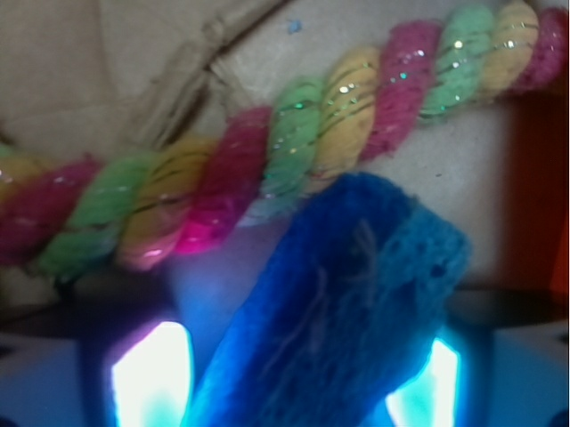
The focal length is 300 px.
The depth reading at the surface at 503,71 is 0.048 m.
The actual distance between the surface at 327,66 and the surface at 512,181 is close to 0.050 m.
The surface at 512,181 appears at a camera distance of 0.064 m.
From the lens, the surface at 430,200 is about 0.064 m away.
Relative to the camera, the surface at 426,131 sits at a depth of 0.061 m.
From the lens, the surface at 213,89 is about 0.056 m away.
